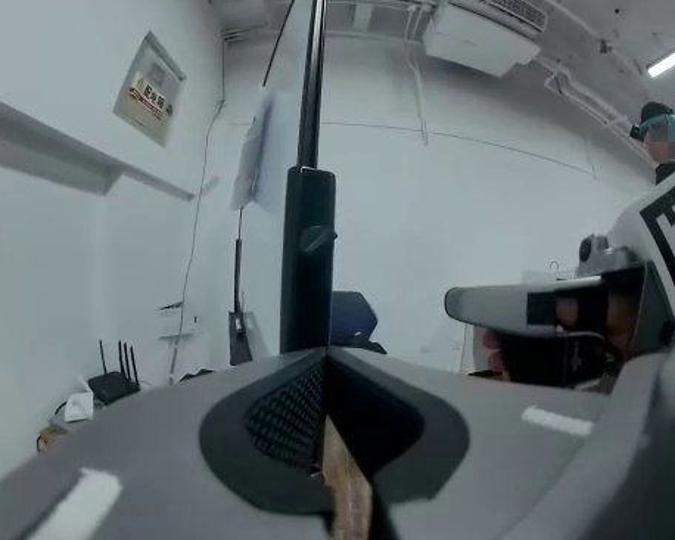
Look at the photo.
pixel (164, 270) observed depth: 125 centimeters
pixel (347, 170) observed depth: 165 centimeters
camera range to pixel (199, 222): 159 centimeters
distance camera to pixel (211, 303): 167 centimeters
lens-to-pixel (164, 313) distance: 123 centimeters
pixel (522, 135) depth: 174 centimeters
